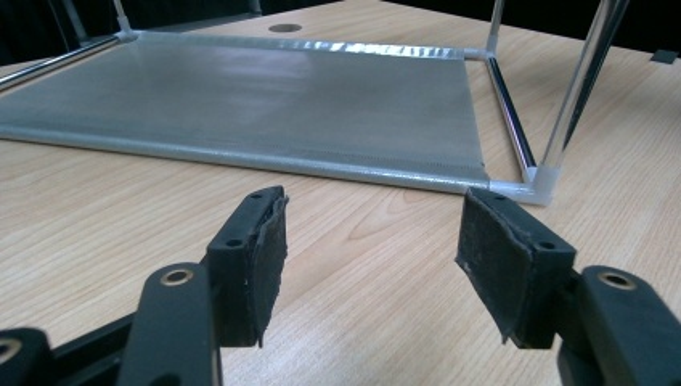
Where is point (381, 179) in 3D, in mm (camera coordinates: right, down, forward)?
(25, -9, 221)

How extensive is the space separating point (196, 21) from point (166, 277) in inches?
75.01

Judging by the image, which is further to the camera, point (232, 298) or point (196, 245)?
point (196, 245)

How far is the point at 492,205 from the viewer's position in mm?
88

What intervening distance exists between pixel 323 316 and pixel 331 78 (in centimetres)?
27.2

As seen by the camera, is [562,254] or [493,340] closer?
[562,254]

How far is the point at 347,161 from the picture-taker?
236 millimetres

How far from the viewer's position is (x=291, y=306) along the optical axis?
0.511 ft

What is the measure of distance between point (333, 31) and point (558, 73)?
11.79 inches

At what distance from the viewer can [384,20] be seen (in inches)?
21.92

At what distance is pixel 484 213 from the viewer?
3.45 inches

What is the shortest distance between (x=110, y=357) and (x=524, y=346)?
8.1 cm

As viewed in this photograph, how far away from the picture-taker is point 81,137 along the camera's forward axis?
257 mm

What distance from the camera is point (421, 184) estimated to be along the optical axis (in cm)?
21.7

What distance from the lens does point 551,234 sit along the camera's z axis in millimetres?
74

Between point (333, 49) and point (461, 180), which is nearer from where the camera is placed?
point (461, 180)

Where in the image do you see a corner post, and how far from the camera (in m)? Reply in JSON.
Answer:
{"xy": [545, 182], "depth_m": 0.195}

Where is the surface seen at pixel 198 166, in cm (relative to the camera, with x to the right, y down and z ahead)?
(-9.9, -1.9, 24.1)
